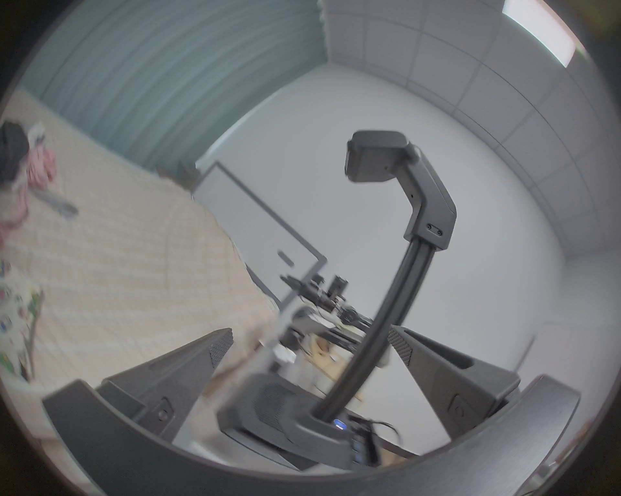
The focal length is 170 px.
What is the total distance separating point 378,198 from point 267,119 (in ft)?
4.46

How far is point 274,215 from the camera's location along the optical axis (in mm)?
1226

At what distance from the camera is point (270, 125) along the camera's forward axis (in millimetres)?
1403

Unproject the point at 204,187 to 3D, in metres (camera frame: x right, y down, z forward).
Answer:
(-0.992, -0.567, 1.377)

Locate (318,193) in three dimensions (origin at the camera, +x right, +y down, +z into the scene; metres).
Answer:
(0.066, -0.403, 1.208)

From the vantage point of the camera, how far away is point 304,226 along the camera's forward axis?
3.881 ft

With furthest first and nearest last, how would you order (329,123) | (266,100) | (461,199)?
(266,100)
(329,123)
(461,199)

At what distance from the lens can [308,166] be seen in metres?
1.26

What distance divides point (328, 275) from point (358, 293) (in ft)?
0.77

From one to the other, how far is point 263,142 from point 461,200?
5.780 ft

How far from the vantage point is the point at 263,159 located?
4.409 feet

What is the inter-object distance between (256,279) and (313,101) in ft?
5.84

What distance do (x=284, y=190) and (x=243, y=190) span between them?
1.199 ft

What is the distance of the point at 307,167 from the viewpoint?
125.6 cm

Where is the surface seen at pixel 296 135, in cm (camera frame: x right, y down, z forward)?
(-12.0, -100.0, 132.6)

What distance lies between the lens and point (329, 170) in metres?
1.22

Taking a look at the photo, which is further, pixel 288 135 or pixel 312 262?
pixel 288 135

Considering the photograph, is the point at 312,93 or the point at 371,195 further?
the point at 312,93

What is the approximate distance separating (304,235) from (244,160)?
93.4 cm

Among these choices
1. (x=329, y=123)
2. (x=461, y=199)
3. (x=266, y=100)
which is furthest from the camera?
(x=266, y=100)

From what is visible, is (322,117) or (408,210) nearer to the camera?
(408,210)

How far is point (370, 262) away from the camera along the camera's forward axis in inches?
42.02

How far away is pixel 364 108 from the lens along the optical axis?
1263 millimetres
